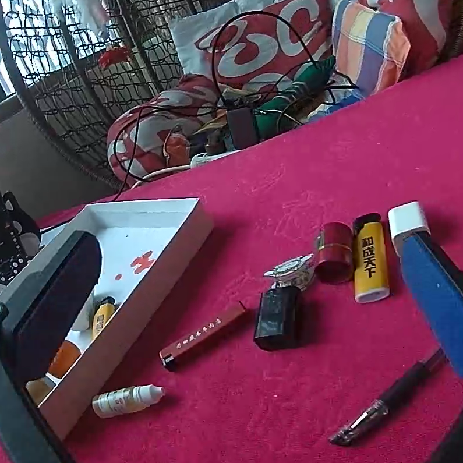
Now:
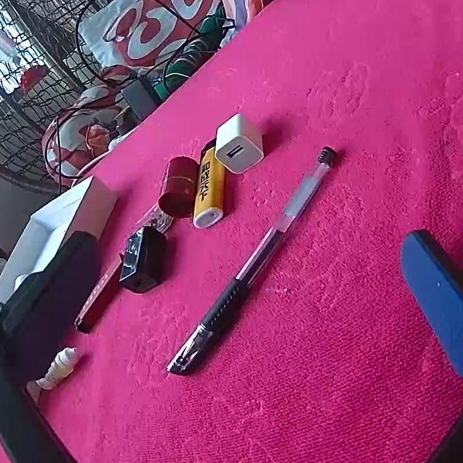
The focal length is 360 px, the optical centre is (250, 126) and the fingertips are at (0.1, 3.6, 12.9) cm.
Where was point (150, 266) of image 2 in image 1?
[294, 329]
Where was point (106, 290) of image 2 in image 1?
[215, 335]
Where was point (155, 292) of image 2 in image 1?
[292, 354]
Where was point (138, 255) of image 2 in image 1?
[284, 316]
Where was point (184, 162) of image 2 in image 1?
[342, 230]
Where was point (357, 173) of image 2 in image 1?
out of view
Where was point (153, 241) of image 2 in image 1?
[296, 303]
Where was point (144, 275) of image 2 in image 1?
[286, 337]
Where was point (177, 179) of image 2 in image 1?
[338, 246]
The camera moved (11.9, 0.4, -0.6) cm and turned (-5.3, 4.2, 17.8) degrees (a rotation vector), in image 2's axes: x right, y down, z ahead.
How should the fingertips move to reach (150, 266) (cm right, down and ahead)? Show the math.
Match in image 1: (294, 329)
Lens distortion: too large to triangulate
Depth ≈ 22.9 cm
Right of the camera ≈ -7.0 cm
Down from the camera ≈ 9.7 cm
From the fingertips = (right, down, depth) − fingertips = (-7.0, 9.7, 22.9) − (0.1, 3.6, 12.9) = (-7.1, 6.1, 10.0) cm
Between the fingers? no
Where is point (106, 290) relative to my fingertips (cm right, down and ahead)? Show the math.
Match in image 1: (215, 335)
Lens distortion: too large to triangulate
Depth ≈ 25.5 cm
Right of the camera ≈ -11.7 cm
Down from the camera ≈ 13.4 cm
From the fingertips = (right, down, depth) − fingertips = (-11.7, 13.4, 25.5) − (0.1, 3.6, 12.9) = (-11.8, 9.8, 12.6) cm
Between the fingers? no
